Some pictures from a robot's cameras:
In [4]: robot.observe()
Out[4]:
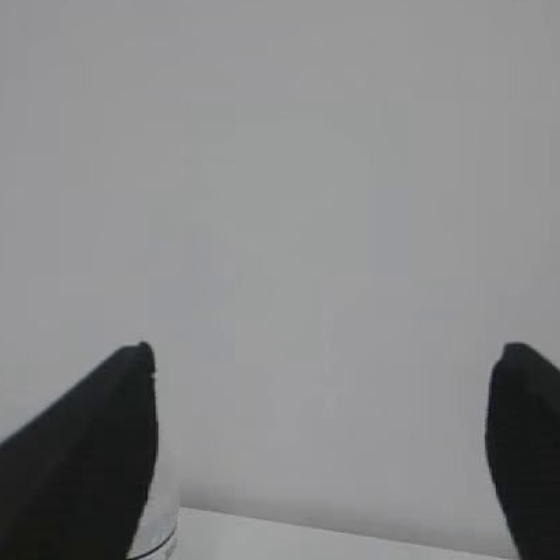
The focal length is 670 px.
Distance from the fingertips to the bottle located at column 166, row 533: 12.2 inches.
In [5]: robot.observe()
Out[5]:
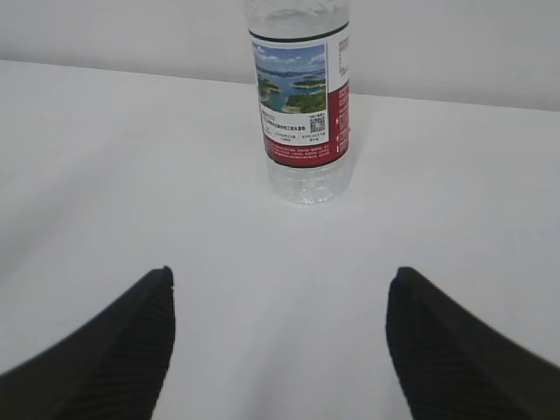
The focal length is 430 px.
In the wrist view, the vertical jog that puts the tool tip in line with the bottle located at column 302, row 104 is 0.5 inches up.
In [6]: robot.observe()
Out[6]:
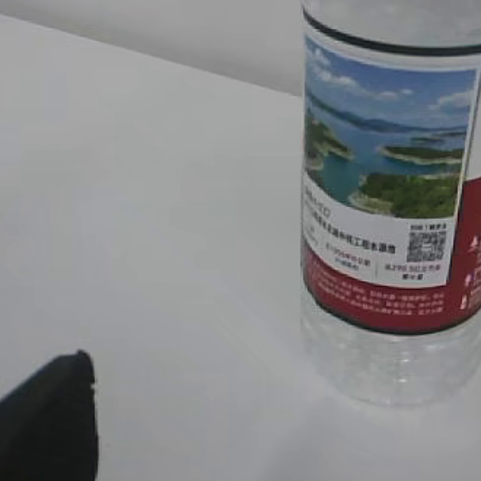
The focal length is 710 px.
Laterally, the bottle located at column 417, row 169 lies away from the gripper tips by 1.3 inches to the right.
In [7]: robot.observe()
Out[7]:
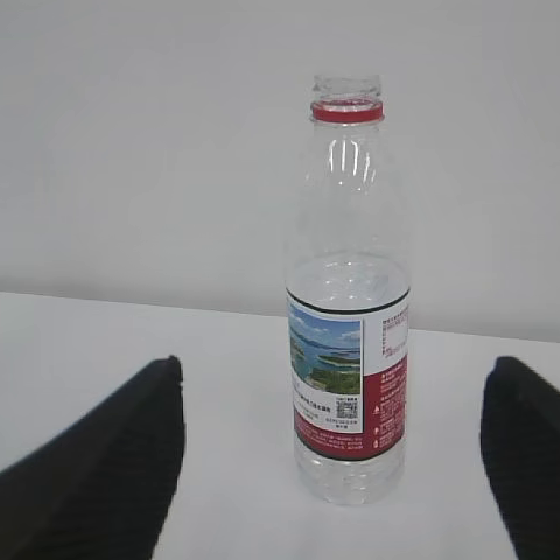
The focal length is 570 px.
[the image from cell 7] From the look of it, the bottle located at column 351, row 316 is 10.3 inches from the camera.
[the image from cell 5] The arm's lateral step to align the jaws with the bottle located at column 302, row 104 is 0.7 inches to the right.
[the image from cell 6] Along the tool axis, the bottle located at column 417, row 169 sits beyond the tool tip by 2.8 inches.
